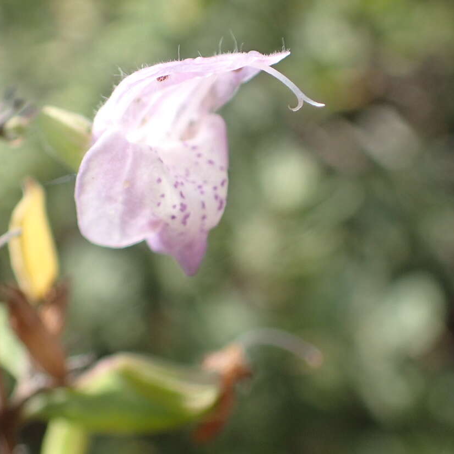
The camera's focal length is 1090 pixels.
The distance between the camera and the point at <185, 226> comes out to 0.059 meters.
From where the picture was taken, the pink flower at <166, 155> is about 0.062 meters away.
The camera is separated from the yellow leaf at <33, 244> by 0.066 meters.
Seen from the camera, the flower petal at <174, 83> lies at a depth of 0.062 meters.
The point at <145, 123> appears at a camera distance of 0.064 meters.
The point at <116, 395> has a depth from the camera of 0.067 meters.
